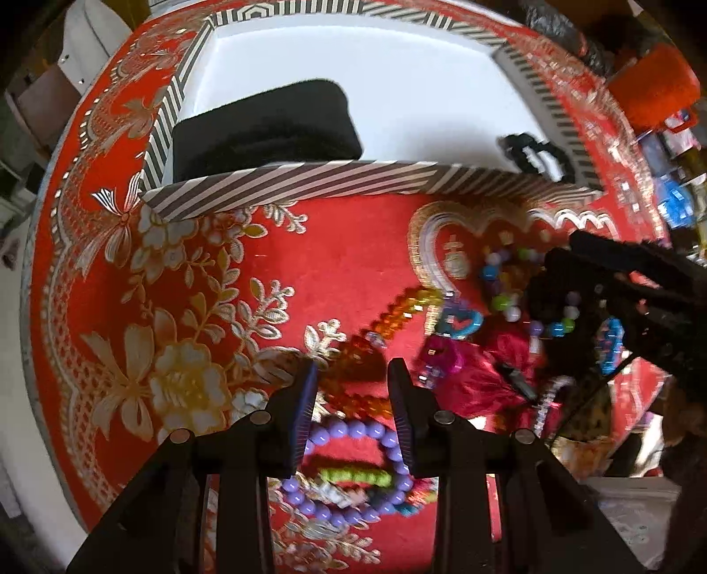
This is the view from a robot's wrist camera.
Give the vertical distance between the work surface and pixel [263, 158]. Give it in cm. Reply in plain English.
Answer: Its height is 2.1 cm.
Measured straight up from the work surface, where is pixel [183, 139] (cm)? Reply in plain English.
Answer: Its height is 2.6 cm.
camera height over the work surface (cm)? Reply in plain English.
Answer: It's 13.6 cm up.
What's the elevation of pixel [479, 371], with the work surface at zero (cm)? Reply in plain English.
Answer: It's 1.6 cm up.
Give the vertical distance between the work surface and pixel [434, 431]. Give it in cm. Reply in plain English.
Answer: Its height is 6.1 cm.
